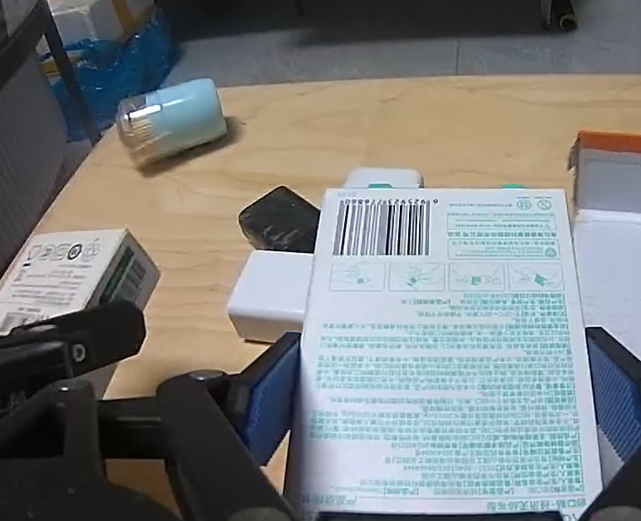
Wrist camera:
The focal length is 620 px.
### In this photo, does the surface at (112, 102) lie less than 2000 millimetres from the point the shot was taken from? Answer in JSON.
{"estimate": true}

### How far is the surface at (400, 296) from where the picture was taken? Give it in mm. A rough figure will do. Answer in JSON.
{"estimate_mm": 139}

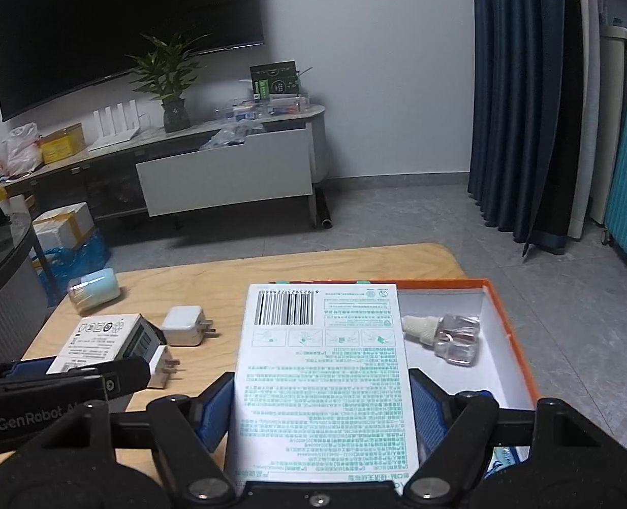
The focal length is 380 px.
### In this photo, does the surface at (69, 301) lie less than 800 millimetres from the point the shot was taken from? Answer in JSON.
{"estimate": true}

### How far is the surface at (11, 409) from where the picture was taken? Give it in mm. A rough figure will do. Answer in JSON.
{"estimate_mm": 83}

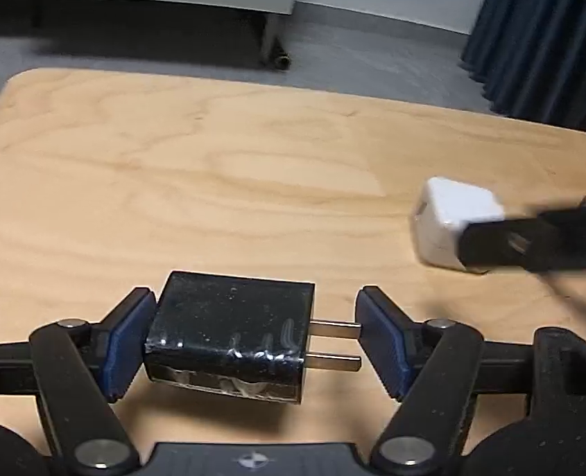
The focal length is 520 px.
### In this photo, does the surface at (550, 179) lie less than 900 millimetres from the point the shot was taken from? Answer in JSON.
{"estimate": true}

### How far is the surface at (409, 159) from where the picture was taken? Give it in mm. A rough figure will do. Answer in JSON.
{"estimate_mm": 318}

